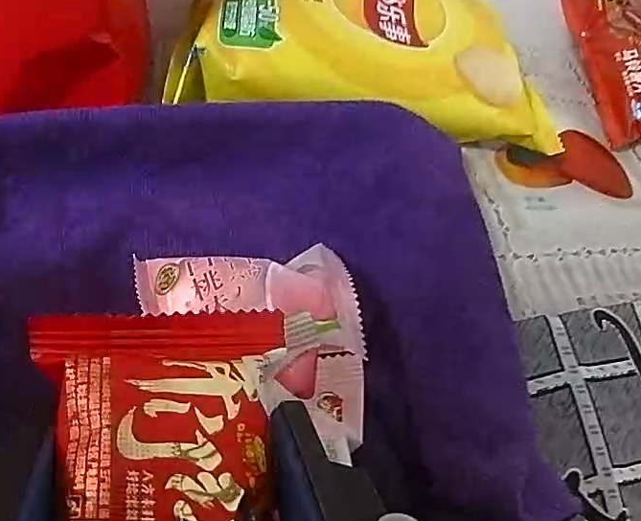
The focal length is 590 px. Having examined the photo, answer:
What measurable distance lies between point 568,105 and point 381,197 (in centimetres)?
18.4

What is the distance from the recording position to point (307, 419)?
10.7 centimetres

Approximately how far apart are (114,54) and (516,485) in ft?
0.706

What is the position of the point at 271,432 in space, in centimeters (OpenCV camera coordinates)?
(-0.8, 3.2, 10.7)

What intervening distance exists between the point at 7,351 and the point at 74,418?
10.1cm

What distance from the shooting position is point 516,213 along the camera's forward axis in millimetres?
255

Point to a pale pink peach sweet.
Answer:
[254,285]

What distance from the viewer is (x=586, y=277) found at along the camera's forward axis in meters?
0.231

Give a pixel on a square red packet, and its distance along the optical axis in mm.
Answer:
(168,477), 94 mm

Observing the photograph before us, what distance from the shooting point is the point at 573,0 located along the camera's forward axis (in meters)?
0.333

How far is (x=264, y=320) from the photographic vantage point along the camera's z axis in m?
0.124

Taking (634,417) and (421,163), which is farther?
(421,163)

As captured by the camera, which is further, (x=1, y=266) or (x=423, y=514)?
(x=1, y=266)

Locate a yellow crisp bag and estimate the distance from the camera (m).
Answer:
(369, 46), 0.261 m

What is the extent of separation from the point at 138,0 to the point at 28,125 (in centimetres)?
10.3

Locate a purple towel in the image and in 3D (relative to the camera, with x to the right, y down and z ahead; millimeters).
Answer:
[206,209], at (-44, -20, 224)

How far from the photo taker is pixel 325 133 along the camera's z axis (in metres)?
0.230

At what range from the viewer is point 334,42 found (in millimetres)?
258

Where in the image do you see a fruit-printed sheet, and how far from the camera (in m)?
[637,209], 0.272 m

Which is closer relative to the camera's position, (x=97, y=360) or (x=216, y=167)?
(x=97, y=360)

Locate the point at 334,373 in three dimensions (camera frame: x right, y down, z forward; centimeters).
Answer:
(0.5, 3.2, 16.6)

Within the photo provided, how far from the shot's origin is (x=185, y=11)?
1.062 ft
